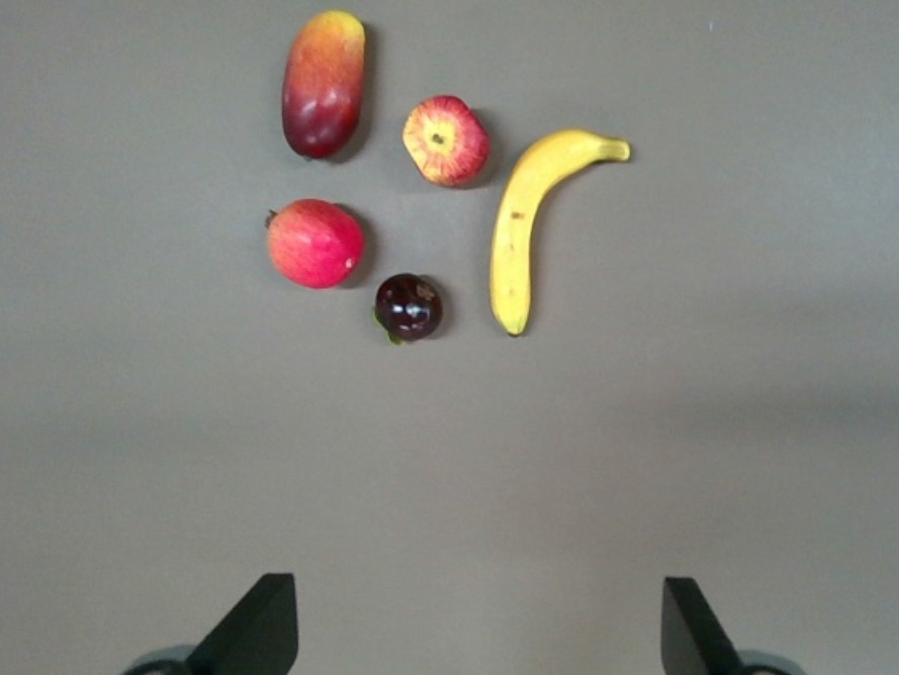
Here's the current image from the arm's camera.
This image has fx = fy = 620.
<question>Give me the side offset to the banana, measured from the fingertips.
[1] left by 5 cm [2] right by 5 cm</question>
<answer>[2]</answer>
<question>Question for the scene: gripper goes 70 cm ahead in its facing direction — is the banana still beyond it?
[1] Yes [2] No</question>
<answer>[2]</answer>
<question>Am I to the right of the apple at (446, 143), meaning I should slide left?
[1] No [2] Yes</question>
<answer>[2]</answer>
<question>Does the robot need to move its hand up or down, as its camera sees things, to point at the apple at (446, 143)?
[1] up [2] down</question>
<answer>[1]</answer>
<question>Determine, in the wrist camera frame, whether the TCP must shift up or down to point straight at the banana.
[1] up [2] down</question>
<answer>[1]</answer>
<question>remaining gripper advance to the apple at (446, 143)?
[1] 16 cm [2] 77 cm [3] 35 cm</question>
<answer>[3]</answer>
